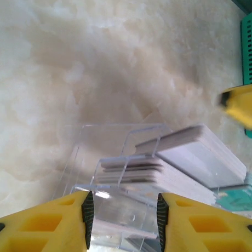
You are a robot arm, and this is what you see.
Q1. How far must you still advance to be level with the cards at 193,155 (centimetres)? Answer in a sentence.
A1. Along the tool axis, the cards at 193,155 sits beyond the tool tip by 5.0 centimetres.

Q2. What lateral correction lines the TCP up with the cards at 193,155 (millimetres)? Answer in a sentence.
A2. The lateral offset of the cards at 193,155 from the gripper fingertips is 45 millimetres to the right.

